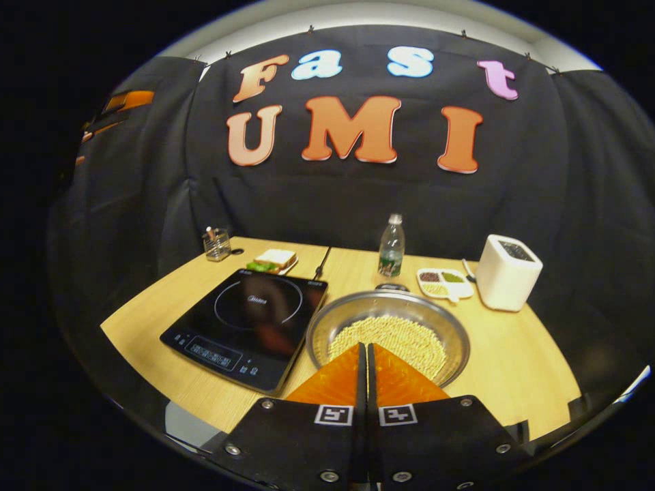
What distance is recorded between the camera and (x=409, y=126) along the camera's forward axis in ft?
2.108

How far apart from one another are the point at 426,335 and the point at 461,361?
0.328 feet

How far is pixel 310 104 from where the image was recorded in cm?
70.4

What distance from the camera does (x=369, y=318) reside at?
16.02 inches

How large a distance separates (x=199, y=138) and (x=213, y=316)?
1.036 meters

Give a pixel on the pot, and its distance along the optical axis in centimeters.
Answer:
[388,335], 35.8 centimeters

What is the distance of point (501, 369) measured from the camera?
23.9 centimetres

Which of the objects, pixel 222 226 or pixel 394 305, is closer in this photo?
pixel 394 305

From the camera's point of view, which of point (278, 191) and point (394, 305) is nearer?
point (394, 305)

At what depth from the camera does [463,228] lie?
74.1 cm

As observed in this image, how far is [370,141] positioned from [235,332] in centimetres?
76.9

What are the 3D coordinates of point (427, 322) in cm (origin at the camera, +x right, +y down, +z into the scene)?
(19.1, 17.4, 37.2)

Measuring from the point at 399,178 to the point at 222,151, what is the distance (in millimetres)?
834

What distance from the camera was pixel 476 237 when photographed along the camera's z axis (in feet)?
2.418

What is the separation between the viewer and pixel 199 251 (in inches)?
42.73

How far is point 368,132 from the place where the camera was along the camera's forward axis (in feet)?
2.273

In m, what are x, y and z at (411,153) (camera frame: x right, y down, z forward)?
(0.287, -0.380, 0.684)

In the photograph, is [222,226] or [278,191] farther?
[222,226]
